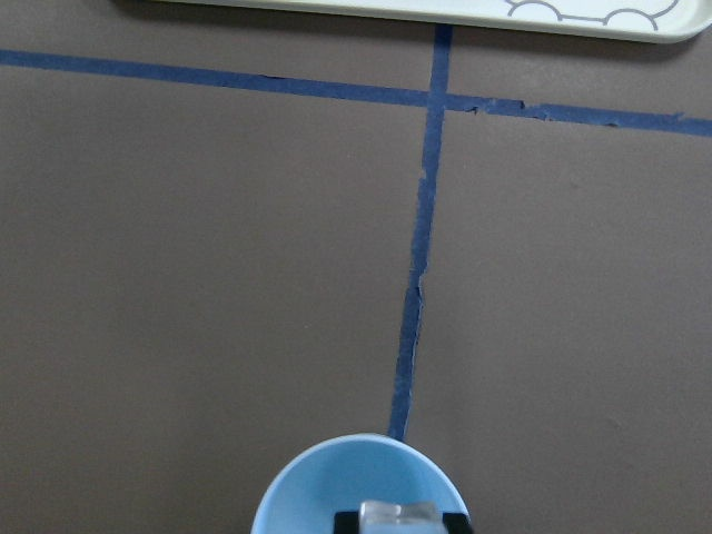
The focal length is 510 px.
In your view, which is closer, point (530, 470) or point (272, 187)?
point (530, 470)

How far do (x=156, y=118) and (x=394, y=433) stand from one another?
22.0 centimetres

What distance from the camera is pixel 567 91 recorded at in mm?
291

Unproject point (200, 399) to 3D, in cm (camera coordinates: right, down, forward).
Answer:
(-8.1, 7.0, 26.7)

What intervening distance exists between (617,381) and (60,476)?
0.947 ft

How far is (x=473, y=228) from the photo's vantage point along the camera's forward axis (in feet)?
0.913

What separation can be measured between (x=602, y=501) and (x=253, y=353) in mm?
189

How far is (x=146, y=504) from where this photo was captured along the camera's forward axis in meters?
0.258

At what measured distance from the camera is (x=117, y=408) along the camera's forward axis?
26.8 cm

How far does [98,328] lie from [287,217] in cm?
11.7

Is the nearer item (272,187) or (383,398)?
(383,398)

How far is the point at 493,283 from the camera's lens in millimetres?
273

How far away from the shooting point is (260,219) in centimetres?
28.4

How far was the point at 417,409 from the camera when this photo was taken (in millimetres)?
262

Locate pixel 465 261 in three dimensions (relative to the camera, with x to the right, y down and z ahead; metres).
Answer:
(0.058, -0.002, 0.275)

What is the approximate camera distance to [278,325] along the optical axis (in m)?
0.273

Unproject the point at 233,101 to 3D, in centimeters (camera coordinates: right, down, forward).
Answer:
(-7.2, -9.4, 29.7)

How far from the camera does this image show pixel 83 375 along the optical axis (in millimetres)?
271

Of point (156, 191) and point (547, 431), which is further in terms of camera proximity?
point (156, 191)

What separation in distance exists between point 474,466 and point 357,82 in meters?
0.217

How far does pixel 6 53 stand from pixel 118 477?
25.7 cm
